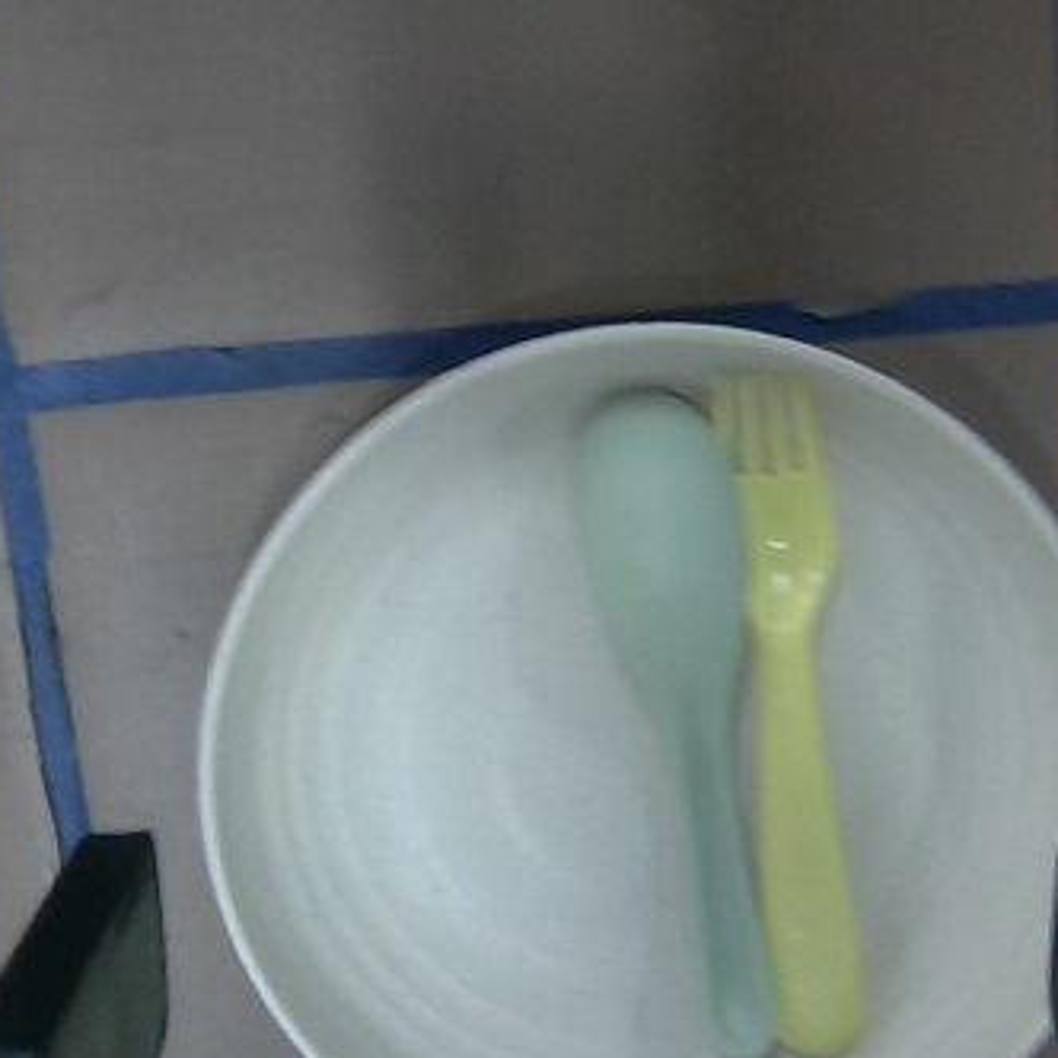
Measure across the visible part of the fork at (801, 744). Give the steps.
Actual span ~ 15.8 cm
Opposite edges: (765, 375), (832, 1057)
Span in the image = sqrt((832 - 765)**2 + (1057 - 375)**2) = 685 px
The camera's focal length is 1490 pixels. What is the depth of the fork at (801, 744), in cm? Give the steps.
Distance = focal length * actual span / span in the image = 1490 * 15.8 / 685 = 34.4 cm
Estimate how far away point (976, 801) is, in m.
0.35
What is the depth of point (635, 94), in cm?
31.6
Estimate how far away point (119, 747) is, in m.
0.34
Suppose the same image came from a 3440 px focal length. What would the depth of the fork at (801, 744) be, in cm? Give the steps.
Distance = focal length * actual span / span in the image = 3440 * 15.8 / 685 = 79.3 cm
